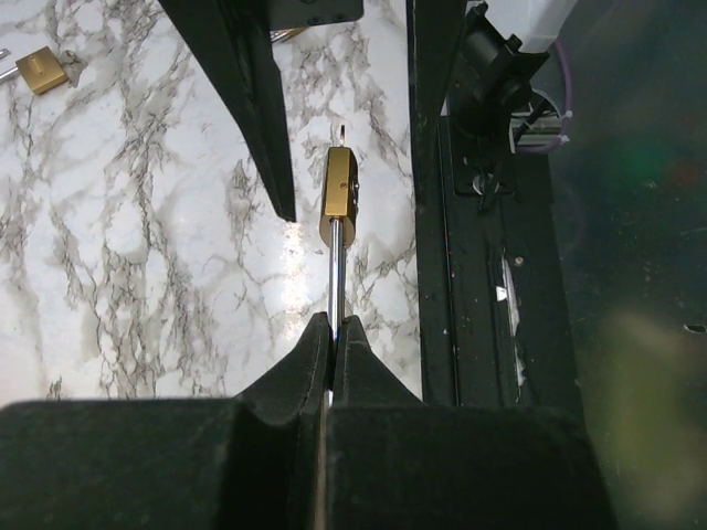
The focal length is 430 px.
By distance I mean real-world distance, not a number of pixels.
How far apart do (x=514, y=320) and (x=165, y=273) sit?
1.264ft

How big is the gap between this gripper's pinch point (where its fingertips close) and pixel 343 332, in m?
0.03

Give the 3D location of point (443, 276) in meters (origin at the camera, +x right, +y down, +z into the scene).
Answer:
(0.097, 0.007, 0.483)

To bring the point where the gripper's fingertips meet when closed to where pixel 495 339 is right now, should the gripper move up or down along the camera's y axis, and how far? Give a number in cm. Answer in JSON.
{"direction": "down", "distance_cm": 5.5}

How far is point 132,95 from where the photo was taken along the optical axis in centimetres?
54.9

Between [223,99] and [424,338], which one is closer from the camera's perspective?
[223,99]

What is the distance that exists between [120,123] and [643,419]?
26.85 inches

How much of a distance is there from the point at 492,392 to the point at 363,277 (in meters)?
0.18

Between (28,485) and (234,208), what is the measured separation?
19.47 inches

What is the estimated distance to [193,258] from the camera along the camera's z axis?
484 mm

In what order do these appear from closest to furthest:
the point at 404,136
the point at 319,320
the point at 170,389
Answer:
the point at 319,320, the point at 170,389, the point at 404,136

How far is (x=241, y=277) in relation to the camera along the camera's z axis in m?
0.48

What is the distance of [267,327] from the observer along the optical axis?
46.2 centimetres

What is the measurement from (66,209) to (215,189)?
17.6 cm

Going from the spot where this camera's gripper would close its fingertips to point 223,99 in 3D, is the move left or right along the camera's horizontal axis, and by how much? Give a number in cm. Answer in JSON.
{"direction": "left", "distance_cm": 3.7}

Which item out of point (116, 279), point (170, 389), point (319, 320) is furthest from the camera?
point (116, 279)

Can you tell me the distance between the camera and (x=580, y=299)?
1.533ft

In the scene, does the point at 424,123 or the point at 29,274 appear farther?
the point at 29,274

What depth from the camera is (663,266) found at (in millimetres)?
478

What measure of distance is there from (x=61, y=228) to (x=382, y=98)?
414 mm

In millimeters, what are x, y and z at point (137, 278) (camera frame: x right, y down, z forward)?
(-243, 9, 478)

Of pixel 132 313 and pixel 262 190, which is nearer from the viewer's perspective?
pixel 132 313

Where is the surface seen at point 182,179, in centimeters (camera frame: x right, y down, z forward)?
(-20.7, -10.8, 51.3)

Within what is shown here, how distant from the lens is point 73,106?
0.54 m

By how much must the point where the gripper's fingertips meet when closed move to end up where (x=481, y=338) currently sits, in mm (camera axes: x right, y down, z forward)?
(138, 54, 309)

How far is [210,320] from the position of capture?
18.26 inches

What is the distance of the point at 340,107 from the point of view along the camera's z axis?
1.779ft
